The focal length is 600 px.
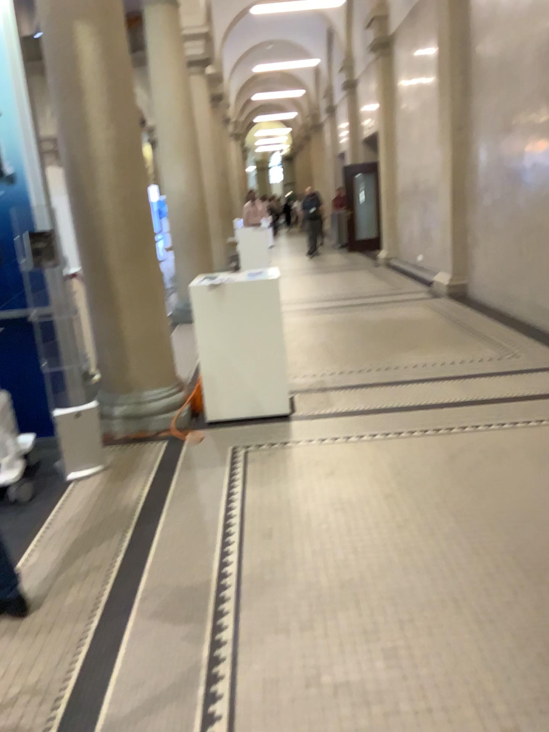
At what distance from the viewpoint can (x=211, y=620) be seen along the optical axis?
7.35 feet

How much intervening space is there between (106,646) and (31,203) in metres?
2.67

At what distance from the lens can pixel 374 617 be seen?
2.19m

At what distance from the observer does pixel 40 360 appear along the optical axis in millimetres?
3734

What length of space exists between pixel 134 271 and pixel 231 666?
8.88 ft

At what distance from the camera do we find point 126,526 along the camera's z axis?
2979 mm

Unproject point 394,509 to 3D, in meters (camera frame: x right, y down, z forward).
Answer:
(0.58, 0.70, 2.92)

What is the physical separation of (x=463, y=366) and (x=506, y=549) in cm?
253

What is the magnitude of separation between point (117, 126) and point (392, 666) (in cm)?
339

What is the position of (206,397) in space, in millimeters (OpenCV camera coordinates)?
(-488, 235, 4223)

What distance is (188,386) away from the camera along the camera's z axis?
4.52m

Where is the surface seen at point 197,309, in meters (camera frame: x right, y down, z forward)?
(-0.53, -0.37, 4.05)

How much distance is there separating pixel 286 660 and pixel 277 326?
242 cm

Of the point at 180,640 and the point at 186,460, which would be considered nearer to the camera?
the point at 180,640

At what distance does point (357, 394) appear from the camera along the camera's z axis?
4.58 meters

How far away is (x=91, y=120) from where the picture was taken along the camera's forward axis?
372 centimetres

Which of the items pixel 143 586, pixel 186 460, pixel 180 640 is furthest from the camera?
pixel 186 460

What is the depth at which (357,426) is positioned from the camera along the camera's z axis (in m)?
4.03

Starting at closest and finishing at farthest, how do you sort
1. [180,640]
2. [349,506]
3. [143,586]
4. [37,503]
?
1. [180,640]
2. [143,586]
3. [349,506]
4. [37,503]

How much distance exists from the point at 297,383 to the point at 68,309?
194cm

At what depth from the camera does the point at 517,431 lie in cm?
371

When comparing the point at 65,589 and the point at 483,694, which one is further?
the point at 65,589
